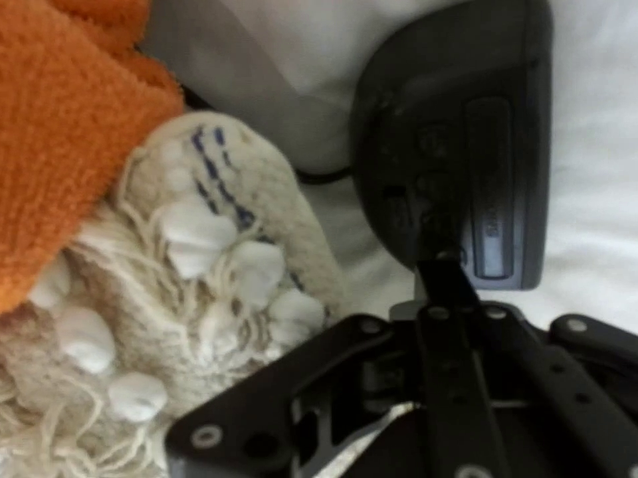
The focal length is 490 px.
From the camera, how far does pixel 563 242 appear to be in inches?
7.59

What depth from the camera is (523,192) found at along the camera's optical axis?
0.143 metres

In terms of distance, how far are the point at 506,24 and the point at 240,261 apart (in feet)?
0.312

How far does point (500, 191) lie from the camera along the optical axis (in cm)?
14.3

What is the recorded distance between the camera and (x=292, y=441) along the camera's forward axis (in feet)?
0.291

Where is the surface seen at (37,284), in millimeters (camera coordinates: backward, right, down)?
(-112, -62, 10)

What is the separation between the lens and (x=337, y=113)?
16.6 centimetres

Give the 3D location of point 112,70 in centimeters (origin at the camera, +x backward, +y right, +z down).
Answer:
(-10.4, -4.3, -3.5)

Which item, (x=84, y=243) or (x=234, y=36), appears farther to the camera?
(x=234, y=36)

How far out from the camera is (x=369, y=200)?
6.29 inches

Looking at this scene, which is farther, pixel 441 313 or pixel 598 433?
pixel 441 313

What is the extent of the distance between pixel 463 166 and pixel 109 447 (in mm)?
120

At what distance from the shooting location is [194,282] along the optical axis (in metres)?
0.107

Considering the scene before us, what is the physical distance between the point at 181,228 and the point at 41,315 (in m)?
0.043

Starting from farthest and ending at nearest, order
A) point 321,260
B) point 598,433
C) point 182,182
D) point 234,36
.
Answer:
point 234,36
point 321,260
point 182,182
point 598,433

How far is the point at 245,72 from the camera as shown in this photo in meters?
0.160

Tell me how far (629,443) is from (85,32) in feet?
0.434

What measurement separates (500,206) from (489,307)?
0.116 ft

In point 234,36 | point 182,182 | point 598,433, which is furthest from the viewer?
point 234,36

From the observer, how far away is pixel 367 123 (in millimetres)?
147

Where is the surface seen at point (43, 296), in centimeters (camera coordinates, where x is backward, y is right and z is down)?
(-11.3, -6.2, 1.3)

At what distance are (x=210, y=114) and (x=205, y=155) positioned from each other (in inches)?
0.44

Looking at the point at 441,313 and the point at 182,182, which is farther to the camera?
the point at 441,313
